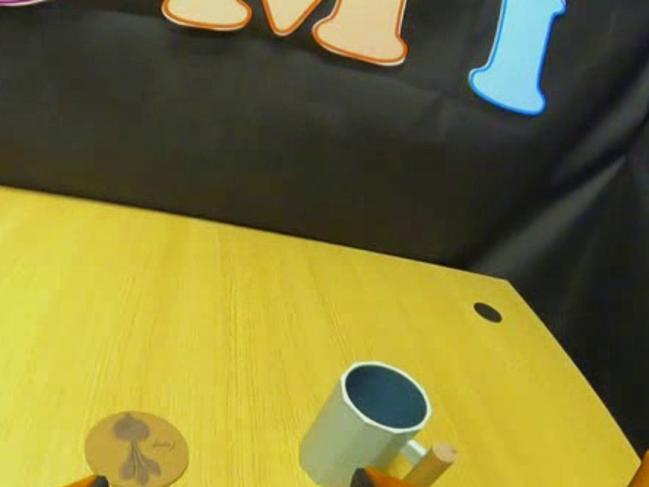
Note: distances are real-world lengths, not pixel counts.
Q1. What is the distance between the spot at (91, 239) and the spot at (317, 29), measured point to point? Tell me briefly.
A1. It's about 44.8 cm.

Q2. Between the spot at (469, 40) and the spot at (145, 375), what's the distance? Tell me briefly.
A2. Just about 67.4 cm.

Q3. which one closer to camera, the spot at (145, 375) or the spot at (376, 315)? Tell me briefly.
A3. That's the spot at (145, 375).

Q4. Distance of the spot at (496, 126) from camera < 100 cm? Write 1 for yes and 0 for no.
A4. 1

